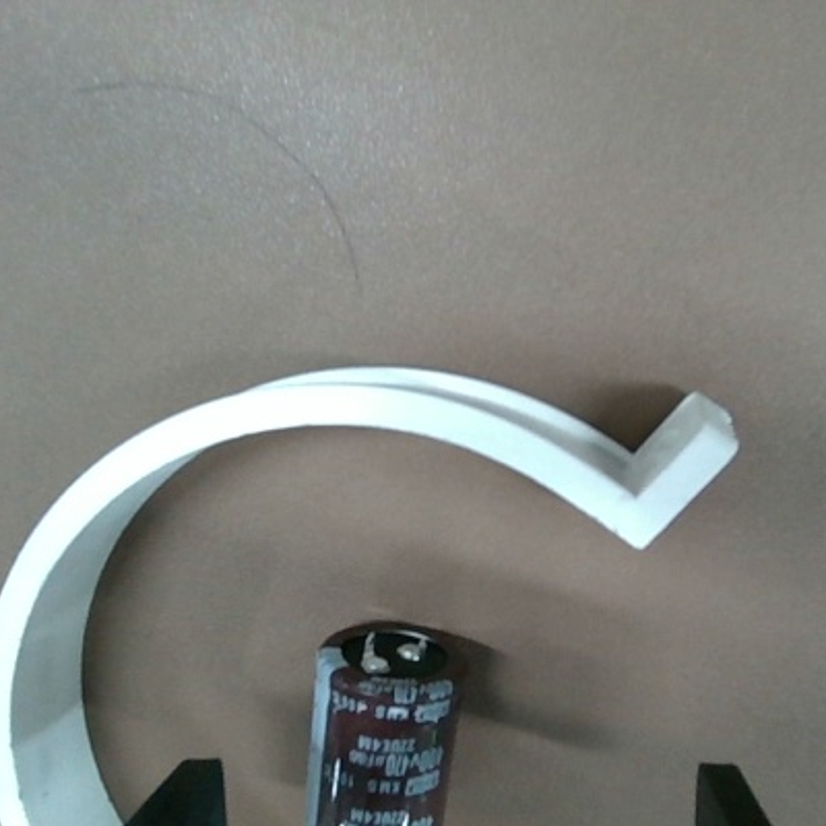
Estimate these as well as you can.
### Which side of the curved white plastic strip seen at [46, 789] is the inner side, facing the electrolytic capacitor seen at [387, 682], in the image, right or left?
right

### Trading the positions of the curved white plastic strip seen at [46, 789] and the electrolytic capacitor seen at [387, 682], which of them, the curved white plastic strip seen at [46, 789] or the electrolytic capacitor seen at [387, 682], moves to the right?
the curved white plastic strip

